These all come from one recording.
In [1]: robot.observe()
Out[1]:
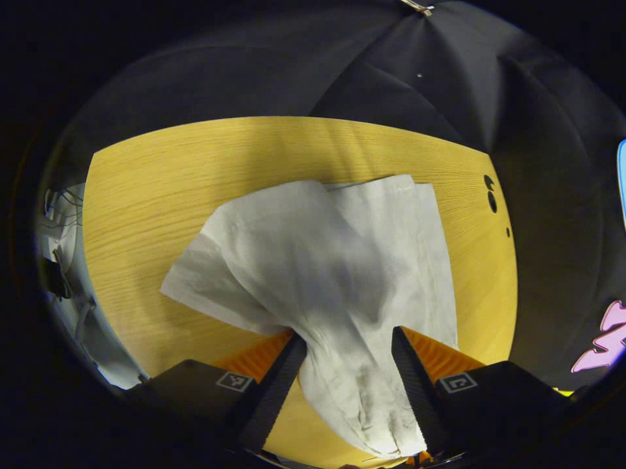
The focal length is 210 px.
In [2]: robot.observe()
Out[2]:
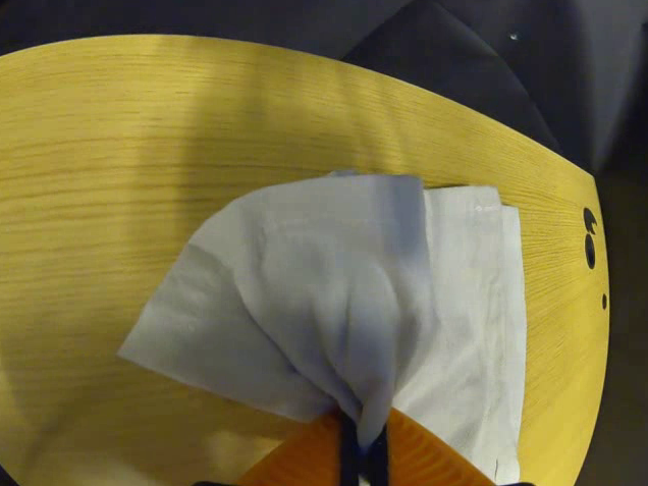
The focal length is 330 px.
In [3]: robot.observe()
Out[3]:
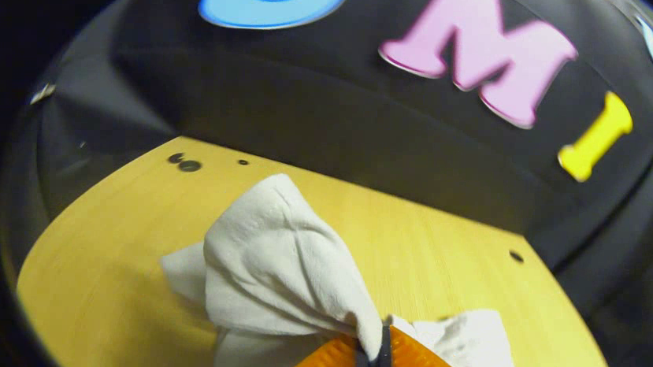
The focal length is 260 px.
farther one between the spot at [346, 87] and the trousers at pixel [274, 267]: The spot at [346, 87]
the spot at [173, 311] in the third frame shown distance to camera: 21cm
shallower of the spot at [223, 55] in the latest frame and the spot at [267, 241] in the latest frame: The spot at [267, 241] in the latest frame
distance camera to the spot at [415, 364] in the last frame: 7cm
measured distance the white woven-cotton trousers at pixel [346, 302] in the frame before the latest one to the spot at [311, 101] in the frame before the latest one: 12cm
